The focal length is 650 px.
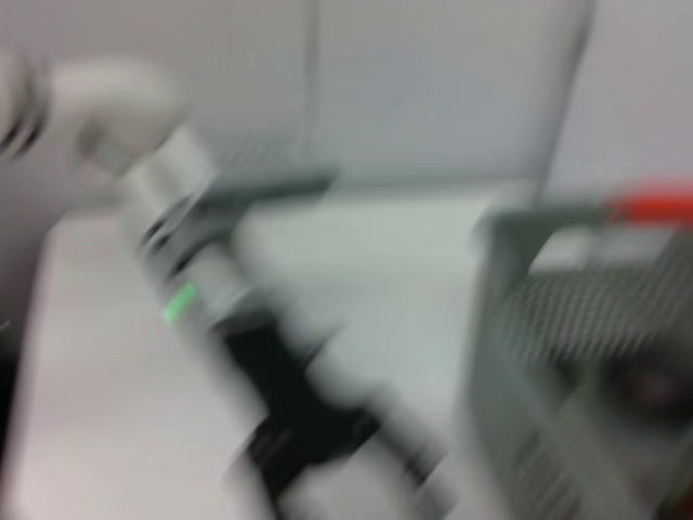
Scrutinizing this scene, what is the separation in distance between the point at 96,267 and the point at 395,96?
373 mm

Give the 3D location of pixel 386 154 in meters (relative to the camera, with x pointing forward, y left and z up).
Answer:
(0.794, -0.040, 0.132)

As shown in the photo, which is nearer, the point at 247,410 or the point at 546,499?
the point at 546,499

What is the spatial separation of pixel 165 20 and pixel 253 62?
0.094 meters

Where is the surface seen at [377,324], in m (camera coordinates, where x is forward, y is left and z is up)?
(0.643, -0.024, -0.060)

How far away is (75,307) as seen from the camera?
0.643 metres

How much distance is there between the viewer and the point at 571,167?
779 mm

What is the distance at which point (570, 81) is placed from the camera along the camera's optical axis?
2.486 ft

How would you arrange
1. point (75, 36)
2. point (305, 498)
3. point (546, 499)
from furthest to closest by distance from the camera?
1. point (75, 36)
2. point (305, 498)
3. point (546, 499)

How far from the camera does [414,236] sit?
771mm

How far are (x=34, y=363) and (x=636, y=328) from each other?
528 mm

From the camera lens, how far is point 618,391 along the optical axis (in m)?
0.532

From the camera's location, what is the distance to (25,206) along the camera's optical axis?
736 millimetres

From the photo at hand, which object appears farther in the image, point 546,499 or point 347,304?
point 347,304

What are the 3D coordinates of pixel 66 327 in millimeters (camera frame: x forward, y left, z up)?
(620, 269, -61)

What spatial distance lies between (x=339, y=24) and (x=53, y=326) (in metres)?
0.406

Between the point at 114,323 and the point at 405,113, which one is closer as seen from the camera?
the point at 114,323

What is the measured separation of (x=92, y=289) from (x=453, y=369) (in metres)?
0.365

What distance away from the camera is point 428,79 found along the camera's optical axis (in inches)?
28.98

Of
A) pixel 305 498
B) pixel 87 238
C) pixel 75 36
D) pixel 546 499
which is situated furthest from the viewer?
pixel 87 238

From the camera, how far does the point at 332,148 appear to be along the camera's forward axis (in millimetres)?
772

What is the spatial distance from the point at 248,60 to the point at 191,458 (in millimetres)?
393

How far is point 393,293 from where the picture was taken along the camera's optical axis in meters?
0.683
